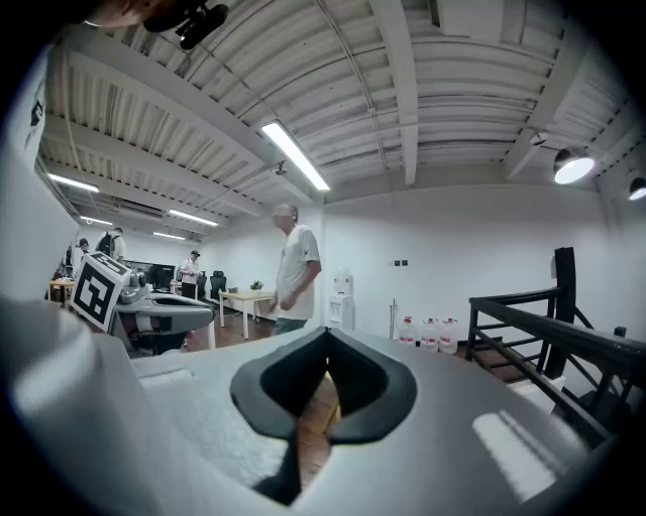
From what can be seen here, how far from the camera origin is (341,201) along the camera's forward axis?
8.691 ft

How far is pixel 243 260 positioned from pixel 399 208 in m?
3.79

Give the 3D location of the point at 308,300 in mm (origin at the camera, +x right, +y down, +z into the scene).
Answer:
(-151, 320, 1063)

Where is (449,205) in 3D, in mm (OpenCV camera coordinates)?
(1855, -798, 1913)

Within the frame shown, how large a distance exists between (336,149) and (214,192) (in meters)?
2.41

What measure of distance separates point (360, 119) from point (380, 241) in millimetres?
1724

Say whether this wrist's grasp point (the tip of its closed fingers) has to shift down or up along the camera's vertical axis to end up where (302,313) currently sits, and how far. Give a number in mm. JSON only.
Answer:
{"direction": "down", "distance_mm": 351}

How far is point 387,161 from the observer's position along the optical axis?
2046 mm

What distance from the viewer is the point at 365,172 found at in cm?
236.1

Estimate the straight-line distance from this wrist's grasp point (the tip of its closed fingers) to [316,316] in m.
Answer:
2.55

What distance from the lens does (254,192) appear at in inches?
116.22

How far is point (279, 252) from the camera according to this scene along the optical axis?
3.20 meters

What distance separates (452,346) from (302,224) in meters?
3.11

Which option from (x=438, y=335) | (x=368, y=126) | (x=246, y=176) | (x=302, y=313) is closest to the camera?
(x=302, y=313)

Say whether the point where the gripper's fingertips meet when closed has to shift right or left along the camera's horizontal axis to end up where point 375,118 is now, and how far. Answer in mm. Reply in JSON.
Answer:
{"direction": "right", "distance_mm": 536}

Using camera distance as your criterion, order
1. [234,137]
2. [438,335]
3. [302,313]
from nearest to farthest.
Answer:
[302,313], [234,137], [438,335]

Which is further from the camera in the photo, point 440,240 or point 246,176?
point 246,176

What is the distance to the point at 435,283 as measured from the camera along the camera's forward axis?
1.94 m

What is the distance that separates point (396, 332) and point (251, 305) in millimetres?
3269

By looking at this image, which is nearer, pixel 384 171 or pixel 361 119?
pixel 361 119

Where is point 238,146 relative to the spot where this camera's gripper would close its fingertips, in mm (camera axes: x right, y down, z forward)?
(-998, -1278, 1210)

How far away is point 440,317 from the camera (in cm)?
184.0

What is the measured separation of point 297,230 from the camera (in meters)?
1.11

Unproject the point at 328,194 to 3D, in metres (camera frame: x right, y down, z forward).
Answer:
(-0.015, -1.209, 2.788)

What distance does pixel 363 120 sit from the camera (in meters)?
1.37

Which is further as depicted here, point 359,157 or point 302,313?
point 359,157

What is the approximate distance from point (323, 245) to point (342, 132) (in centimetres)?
175.9
